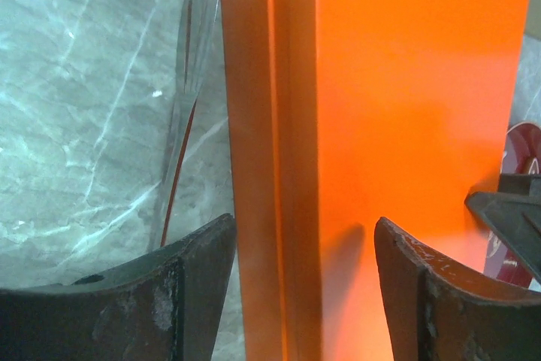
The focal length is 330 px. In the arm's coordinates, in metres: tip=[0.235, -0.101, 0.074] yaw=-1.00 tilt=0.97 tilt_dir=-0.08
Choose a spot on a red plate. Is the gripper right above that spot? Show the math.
Red plate: pixel (527, 150)
Going straight down, the gripper lands at: (304, 220)
Gap right in the image ≈ 0.438 m
Gap up in the image ≈ 0.012 m
Image right, in the arm's axes = (cos(yaw), sin(yaw)) = (cos(-1.00), sin(-1.00)) = (0.540, -0.841)
Image up, in the arm's axes = (-sin(yaw), cos(yaw)) = (0.841, 0.540)
Move = gap right × image right + gap up × image up = 0.438 × (0.540, -0.841) + 0.012 × (0.841, 0.540) = (0.247, -0.362) m
Target = tip + move = (0.235, -0.101) + (0.247, -0.362) = (0.482, -0.463) m
Distance to move = √(0.247² + (-0.362)²) = 0.438 m
Lined up (within 0.02 m)? 0.438 ≥ 0.02, so no
